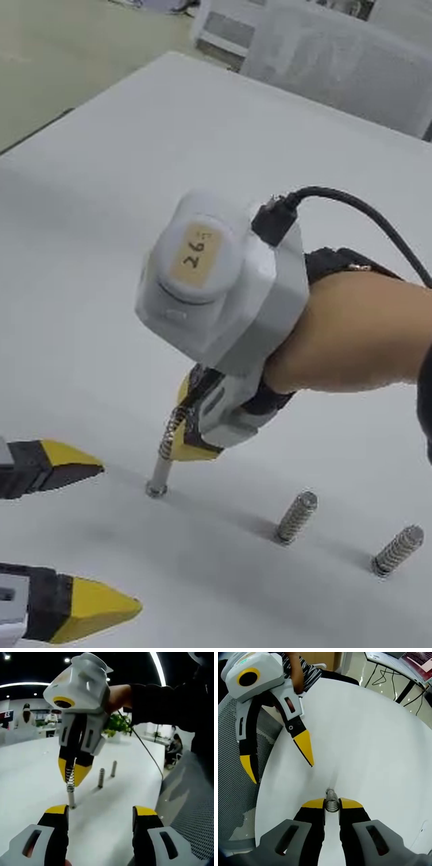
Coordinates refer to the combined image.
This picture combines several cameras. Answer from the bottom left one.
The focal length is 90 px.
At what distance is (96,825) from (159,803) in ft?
0.67

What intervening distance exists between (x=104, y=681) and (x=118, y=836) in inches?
9.67

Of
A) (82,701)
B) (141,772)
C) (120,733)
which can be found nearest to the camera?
(82,701)

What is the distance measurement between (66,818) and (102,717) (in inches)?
5.26

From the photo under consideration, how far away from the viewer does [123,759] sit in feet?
1.75

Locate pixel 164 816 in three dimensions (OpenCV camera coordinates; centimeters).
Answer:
(14.7, 14.1, 17.0)

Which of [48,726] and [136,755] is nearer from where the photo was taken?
[136,755]

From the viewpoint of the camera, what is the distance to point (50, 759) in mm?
409

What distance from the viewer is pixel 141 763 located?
1.647 ft

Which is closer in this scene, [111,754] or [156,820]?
[156,820]

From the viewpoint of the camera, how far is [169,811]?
0.564 feet

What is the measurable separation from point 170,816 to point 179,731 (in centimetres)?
385.3

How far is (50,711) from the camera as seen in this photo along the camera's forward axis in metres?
3.50

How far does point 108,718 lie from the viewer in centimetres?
13.0

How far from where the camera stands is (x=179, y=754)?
8.440ft

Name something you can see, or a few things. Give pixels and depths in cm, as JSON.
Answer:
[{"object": "spring", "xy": [69, 777], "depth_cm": 15.7}]

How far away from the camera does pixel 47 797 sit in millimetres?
188

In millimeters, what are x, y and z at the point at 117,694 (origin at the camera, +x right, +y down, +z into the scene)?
(20, -111, 134)
